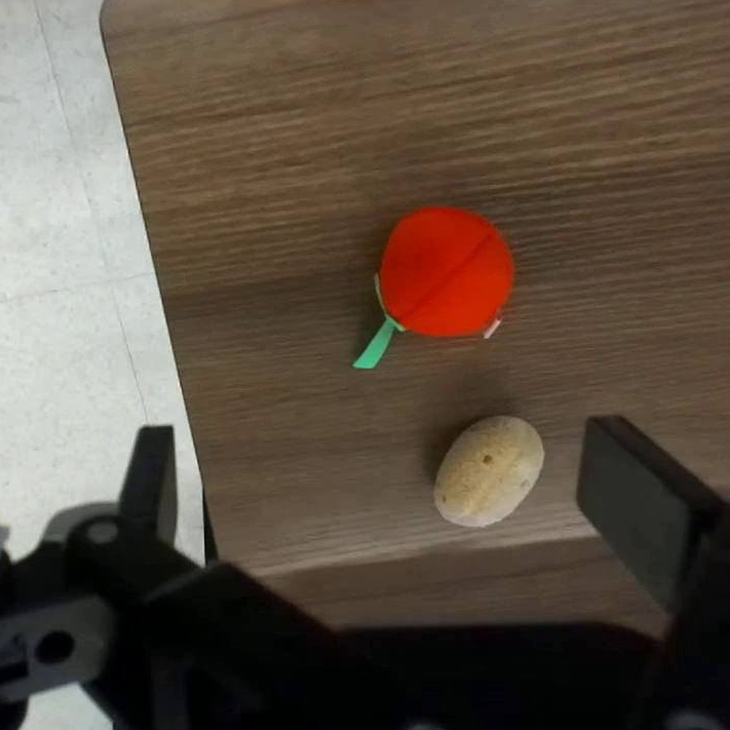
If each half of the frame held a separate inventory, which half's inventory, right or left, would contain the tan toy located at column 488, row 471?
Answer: right
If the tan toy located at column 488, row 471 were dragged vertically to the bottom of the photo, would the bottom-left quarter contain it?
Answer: no
